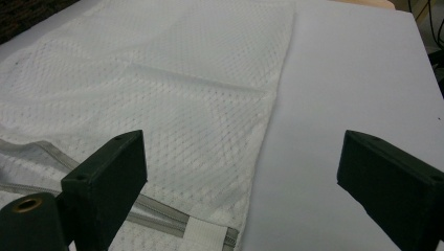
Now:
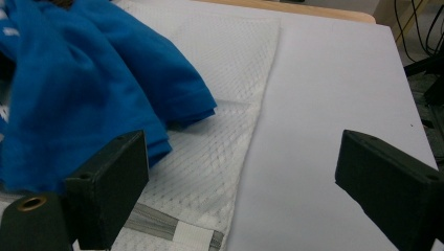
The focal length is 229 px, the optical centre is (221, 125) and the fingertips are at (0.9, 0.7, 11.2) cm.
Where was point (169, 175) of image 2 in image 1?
[178, 166]
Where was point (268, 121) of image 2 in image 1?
[284, 111]
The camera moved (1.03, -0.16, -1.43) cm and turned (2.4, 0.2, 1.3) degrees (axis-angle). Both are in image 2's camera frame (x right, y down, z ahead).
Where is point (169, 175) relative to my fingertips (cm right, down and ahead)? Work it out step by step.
Same point in image 1: (178, 166)
Lens distortion: small
Corrected for the turn = (178, 166) rotated by (-2.4, -0.2, -1.3) degrees = (178, 177)
Shift in x = 178 − 169 = 9 px, too small to triangulate
Depth ≈ 18.2 cm
Right of the camera = (x − centre x) × depth / focal length = (169 − 221) × 18.2 / 229 = -4.1 cm
Down from the camera = (y − centre y) × depth / focal length = (175 − 125) × 18.2 / 229 = 4.0 cm
From the fingertips = (right, down, depth) − fingertips = (-4.1, 4.0, 18.2) − (0.9, 0.7, 11.2) = (-5.0, 3.3, 7.0) cm
Between the fingers? no
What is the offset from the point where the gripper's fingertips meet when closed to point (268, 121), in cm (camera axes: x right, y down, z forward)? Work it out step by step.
Same point in image 1: (284, 111)
Lens distortion: small
Corrected for the turn = (284, 111) rotated by (-2.4, -0.2, -1.3) degrees = (283, 119)
Shift in x = 283 − 268 = 15 px
Pixels from centre = 283 − 221 = 62 px
Depth = (focal length × move right − pixels from centre × move ahead) / shift = (229 × 1.03 − 62 × (-1.43)) / 15 = (235.87 − (-88.66)) / 15 = 324.53 / 15 = 21.6 cm
Right of the camera = (x − centre x) × depth / focal length = (268 − 221) × 21.6 / 229 = 4.4 cm
Down from the camera = (y − centre y) × depth / focal length = (121 − 125) × 21.6 / 229 = -0.4 cm
From the fingertips = (right, down, depth) − fingertips = (4.4, -0.4, 21.6) − (0.9, 0.7, 11.2) = (3.5, -1.1, 10.4) cm
Between the fingers? no
